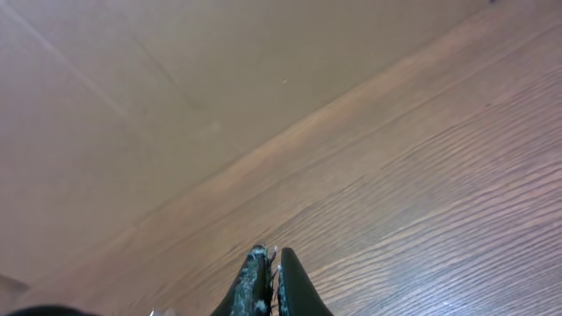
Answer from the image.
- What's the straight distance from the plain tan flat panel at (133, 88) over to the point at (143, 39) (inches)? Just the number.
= 4.3
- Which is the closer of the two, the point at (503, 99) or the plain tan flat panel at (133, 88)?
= point at (503, 99)
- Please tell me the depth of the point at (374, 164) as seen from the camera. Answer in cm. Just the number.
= 49.9
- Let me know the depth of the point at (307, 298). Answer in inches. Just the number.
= 2.4
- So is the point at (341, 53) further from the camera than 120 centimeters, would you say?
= no
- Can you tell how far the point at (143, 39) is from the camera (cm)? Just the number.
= 55.2
